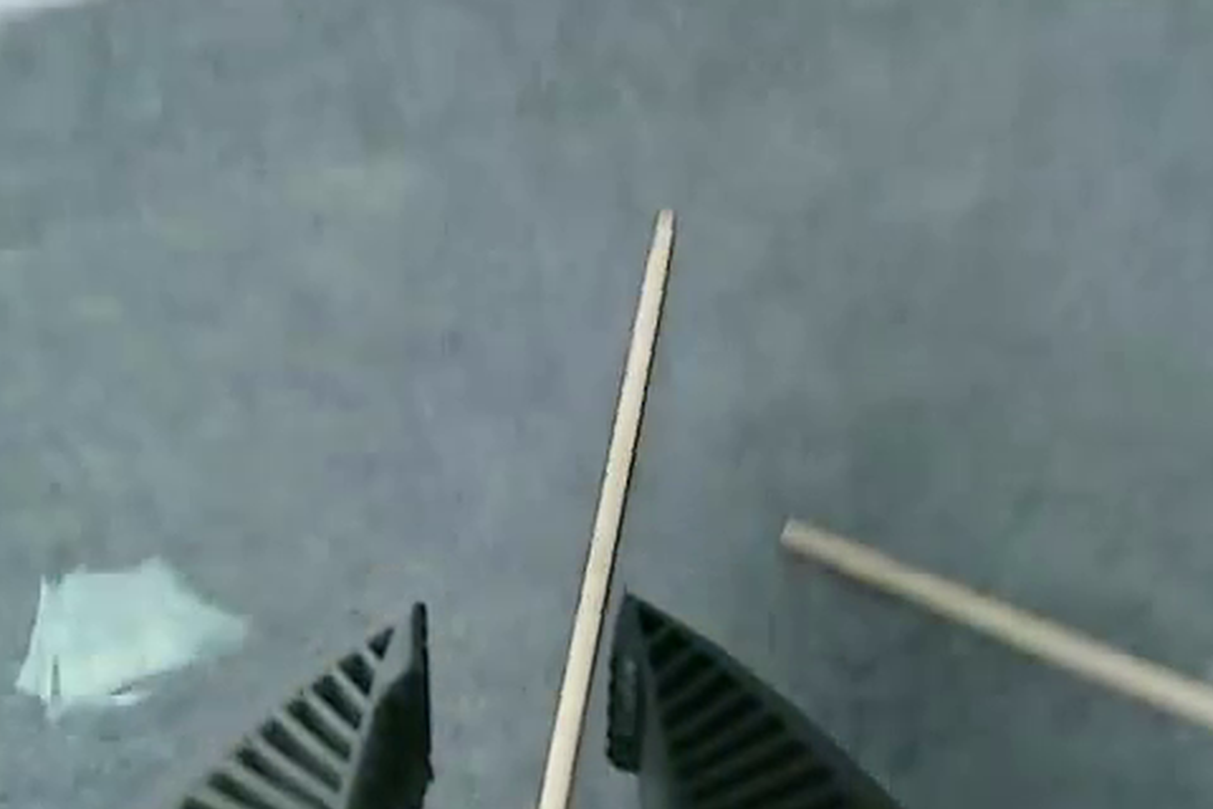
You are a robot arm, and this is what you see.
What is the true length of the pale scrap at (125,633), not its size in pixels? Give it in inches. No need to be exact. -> 2
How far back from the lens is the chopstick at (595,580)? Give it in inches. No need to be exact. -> 11
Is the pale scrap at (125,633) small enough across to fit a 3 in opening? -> Yes
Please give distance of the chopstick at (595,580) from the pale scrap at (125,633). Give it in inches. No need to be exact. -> 5
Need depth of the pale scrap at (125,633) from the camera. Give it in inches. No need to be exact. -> 11
